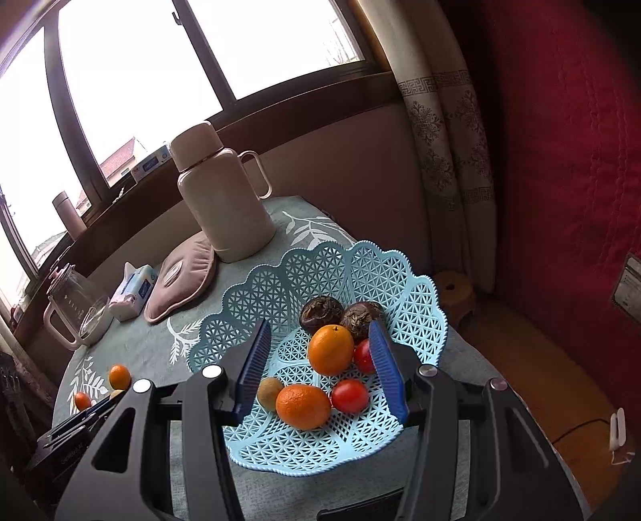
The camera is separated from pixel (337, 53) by 63.6 centimetres.
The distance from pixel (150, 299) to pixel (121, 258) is 32.7 centimetres.
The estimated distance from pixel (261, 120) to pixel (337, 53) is 42.8 centimetres.
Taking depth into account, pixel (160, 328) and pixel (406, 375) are 39.9 centimetres apart.
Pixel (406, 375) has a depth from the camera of 7.6 centimetres.
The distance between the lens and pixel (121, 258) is 56.1 centimetres.
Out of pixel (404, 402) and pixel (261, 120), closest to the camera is pixel (404, 402).
